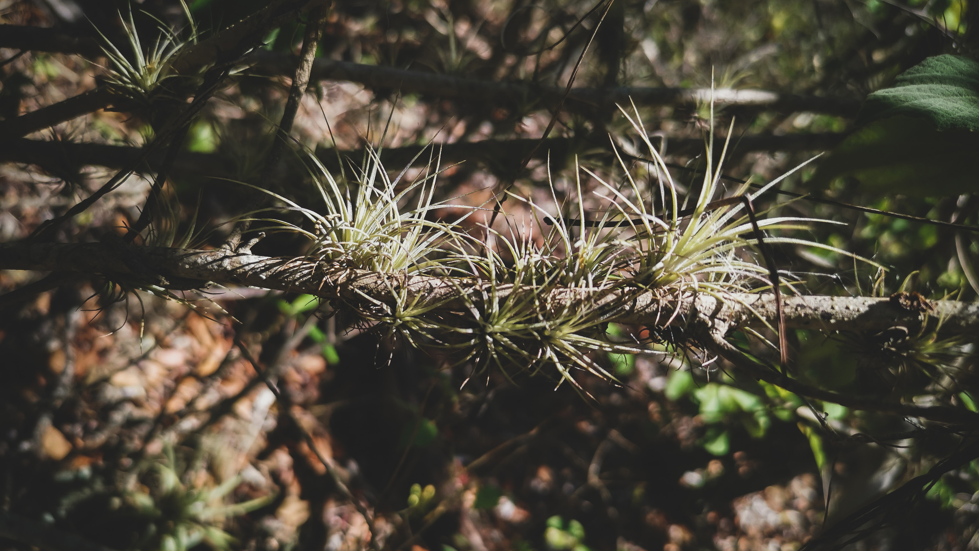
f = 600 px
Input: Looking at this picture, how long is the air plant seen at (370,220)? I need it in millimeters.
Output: About 106 mm.
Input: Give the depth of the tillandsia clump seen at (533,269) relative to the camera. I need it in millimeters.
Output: 288 mm or so.
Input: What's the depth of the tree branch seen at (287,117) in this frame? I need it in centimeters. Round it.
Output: The tree branch seen at (287,117) sits about 35 cm away.
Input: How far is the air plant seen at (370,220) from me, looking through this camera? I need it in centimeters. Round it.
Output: I'd say 31 cm.
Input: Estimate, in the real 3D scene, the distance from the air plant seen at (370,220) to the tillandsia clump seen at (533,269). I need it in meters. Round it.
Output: Close to 0.09 m.
